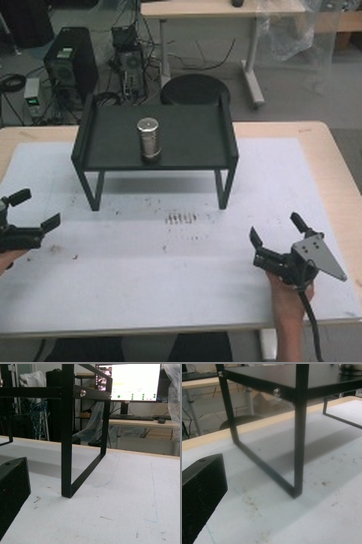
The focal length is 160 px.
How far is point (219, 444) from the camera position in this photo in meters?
0.37

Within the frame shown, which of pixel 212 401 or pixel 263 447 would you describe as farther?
pixel 212 401

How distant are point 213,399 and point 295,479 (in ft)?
5.24

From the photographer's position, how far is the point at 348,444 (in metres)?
0.35

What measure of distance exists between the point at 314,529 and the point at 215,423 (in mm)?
1957

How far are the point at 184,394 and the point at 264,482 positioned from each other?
4.862ft

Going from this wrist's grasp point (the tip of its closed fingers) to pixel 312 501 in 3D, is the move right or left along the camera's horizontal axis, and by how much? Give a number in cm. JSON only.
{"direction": "right", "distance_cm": 3.7}

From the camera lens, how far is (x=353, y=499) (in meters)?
0.23

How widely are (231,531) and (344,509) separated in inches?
5.81

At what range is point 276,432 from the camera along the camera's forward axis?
1.345 ft

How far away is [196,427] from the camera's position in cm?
157.0

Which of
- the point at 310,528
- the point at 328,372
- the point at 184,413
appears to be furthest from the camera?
the point at 184,413

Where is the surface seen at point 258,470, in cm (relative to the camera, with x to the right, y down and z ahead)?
(-2.2, 3.0, 29.2)

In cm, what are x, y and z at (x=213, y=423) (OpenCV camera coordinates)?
(-66.4, -35.1, 195.4)

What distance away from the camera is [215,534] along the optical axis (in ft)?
0.65

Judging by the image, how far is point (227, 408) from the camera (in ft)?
1.10

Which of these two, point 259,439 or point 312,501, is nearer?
point 312,501

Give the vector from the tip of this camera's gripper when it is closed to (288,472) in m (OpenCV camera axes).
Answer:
(0.009, 0.024, 0.171)

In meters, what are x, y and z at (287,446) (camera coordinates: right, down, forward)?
(0.035, -0.017, 0.356)

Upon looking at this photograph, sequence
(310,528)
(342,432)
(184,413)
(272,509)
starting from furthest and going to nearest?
(184,413) → (342,432) → (272,509) → (310,528)

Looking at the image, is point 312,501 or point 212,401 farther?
point 212,401

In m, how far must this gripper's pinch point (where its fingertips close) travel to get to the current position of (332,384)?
0.12

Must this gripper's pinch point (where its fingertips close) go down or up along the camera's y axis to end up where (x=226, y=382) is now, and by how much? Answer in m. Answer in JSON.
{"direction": "up", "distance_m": 0.141}

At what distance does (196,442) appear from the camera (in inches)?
15.66

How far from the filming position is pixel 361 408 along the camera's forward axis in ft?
1.78

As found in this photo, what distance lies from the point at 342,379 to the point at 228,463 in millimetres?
233

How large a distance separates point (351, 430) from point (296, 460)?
288 mm
